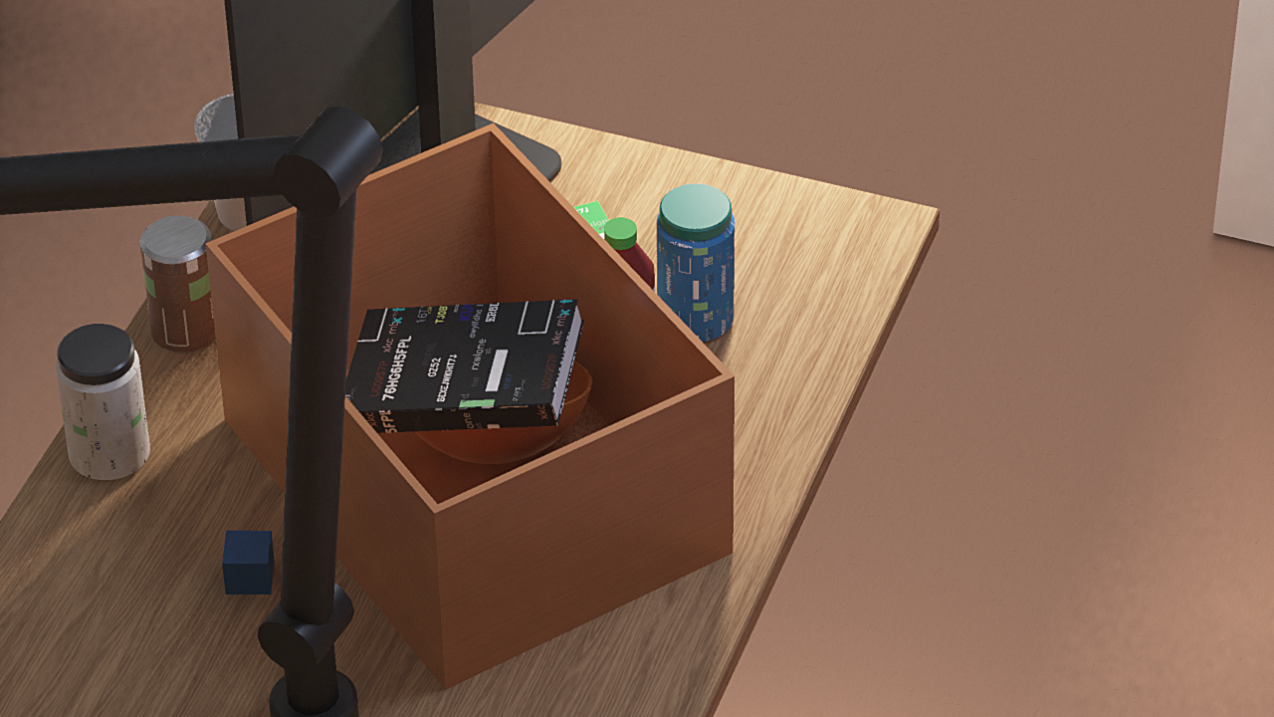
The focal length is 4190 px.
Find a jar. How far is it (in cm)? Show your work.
Pixel: (697, 258)
Edge pixels: (657, 262), (734, 262)
Apparent size = 734 - 657 = 77 px
Physical size ~ 7.1 cm
Distance = focal length * physical size / apparent size = 4190 * 7.1 / 77 = 386.4 cm
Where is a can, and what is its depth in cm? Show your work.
Pixel: (178, 283)
Edge pixels: (174, 215), (180, 351)
Apparent size = sqrt((180 - 174)**2 + (351 - 215)**2) = 136 px
Physical size ~ 13.2 cm
Distance = focal length * physical size / apparent size = 4190 * 13.2 / 136 = 406.7 cm
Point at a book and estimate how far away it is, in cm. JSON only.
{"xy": [464, 365], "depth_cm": 371.2}
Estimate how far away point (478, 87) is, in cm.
549.1
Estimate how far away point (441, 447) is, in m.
3.768
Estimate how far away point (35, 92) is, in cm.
549.2
